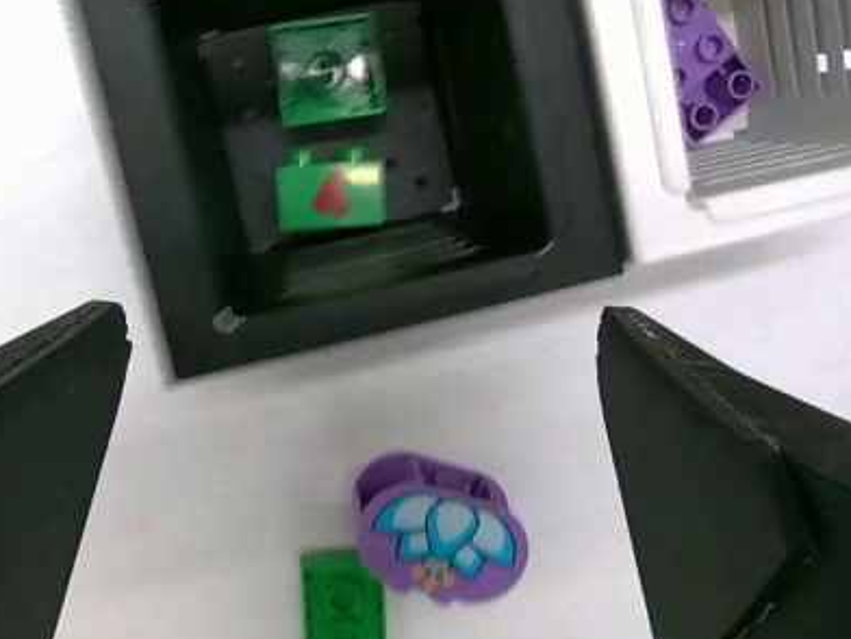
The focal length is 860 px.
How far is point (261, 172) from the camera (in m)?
0.288
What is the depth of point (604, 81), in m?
0.191
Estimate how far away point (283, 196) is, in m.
0.259
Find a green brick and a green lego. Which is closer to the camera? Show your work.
Green brick: at (324, 196), depth ≈ 26.0 cm
Green lego: at (344, 600), depth ≈ 32.8 cm
Comparison: 26.0 < 32.8
Answer: green brick
